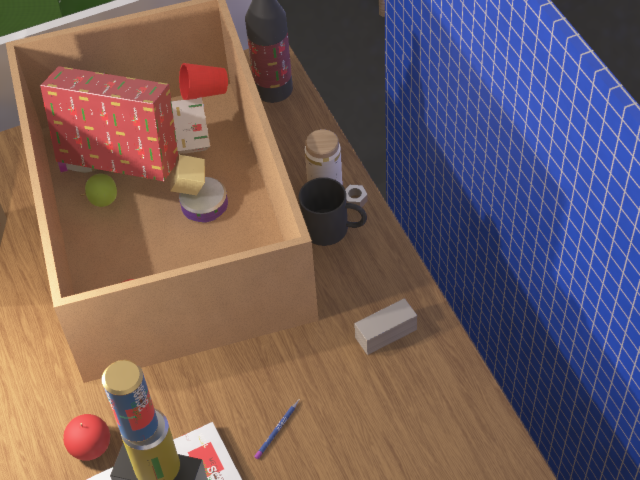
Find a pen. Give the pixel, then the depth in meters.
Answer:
(275, 431), 1.900 meters

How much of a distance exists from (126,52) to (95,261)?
1.323ft

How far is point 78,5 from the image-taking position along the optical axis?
357.3 centimetres

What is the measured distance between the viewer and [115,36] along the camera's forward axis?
2.205 meters

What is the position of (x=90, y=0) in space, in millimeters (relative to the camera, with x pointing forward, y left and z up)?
(3584, 679, 709)

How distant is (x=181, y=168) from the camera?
2117 mm

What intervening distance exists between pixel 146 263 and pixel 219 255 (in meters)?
0.128

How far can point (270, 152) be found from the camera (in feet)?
6.515

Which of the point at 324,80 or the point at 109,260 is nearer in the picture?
the point at 109,260

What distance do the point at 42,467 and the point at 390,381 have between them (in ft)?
1.854

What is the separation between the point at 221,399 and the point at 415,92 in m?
0.892

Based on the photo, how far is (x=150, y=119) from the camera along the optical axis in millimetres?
2025

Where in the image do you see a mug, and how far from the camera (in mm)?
[323, 201], 2154 mm

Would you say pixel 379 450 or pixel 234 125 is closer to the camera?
pixel 379 450

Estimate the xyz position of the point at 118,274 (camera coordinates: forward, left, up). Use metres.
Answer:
(2.107, 0.351, -0.060)

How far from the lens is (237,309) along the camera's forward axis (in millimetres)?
1941

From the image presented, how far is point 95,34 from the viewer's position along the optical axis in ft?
7.180

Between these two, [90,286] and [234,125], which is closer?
[90,286]

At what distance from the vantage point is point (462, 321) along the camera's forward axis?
2.793m
